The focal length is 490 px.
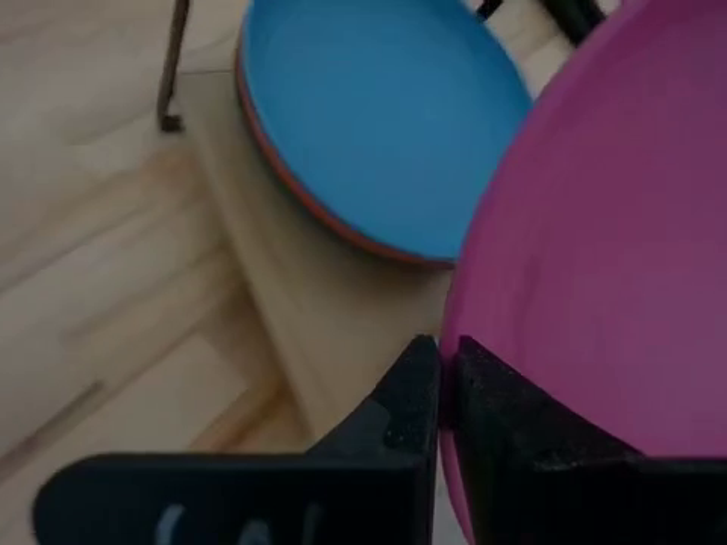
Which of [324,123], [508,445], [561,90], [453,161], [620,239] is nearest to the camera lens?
[508,445]

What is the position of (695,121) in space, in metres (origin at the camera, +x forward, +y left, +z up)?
(0.115, -0.083, 0.038)

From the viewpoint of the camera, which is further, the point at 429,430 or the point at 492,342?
the point at 492,342

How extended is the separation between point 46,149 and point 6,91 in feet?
0.118

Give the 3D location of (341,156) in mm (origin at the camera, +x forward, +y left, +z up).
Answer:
(263, 11, 61)

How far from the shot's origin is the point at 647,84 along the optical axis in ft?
0.363

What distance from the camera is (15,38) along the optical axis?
11.08 inches

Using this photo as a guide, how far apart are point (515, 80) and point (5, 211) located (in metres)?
0.294

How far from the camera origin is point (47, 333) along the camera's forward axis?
0.771ft

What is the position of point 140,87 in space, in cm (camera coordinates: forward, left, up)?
(30.5, 13.3, 11.1)

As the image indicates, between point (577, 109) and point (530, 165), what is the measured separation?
0.018 m

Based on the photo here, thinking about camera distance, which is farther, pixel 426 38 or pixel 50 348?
pixel 426 38

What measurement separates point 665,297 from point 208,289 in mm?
231

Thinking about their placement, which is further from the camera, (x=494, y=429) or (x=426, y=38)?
(x=426, y=38)

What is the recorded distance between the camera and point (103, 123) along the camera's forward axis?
0.946ft

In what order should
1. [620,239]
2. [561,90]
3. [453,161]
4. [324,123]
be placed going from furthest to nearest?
[453,161] → [324,123] → [620,239] → [561,90]

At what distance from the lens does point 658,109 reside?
11.3 centimetres

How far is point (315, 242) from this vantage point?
268mm

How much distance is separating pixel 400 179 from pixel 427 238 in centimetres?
3.8

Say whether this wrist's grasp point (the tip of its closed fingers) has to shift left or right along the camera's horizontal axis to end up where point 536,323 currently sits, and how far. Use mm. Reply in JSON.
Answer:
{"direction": "right", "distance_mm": 24}

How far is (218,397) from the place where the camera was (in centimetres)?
26.4

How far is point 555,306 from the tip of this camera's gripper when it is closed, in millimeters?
34

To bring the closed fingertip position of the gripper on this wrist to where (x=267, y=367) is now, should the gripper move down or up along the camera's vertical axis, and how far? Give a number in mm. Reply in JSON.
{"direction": "down", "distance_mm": 33}

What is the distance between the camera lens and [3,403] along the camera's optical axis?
0.719 ft

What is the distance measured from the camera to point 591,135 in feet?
0.364

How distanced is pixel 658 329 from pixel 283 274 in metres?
0.174

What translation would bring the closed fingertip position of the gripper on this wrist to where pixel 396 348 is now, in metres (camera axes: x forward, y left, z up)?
(0.161, 0.001, -0.022)
